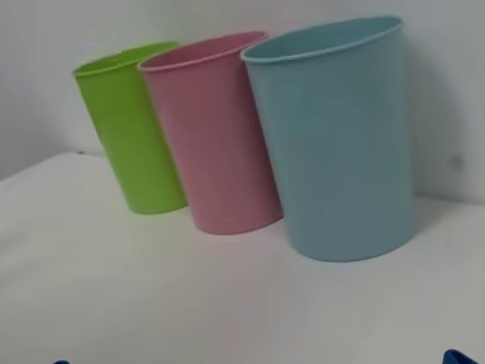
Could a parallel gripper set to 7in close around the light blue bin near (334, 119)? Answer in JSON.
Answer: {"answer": true}
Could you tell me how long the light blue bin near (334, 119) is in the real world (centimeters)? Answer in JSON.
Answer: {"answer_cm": 26.3}
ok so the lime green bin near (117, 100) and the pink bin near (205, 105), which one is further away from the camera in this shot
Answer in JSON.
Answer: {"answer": "lime green bin"}
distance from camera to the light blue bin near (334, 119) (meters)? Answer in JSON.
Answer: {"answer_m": 0.454}
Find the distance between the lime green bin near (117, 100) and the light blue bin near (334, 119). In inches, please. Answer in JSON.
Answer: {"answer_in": 13.7}
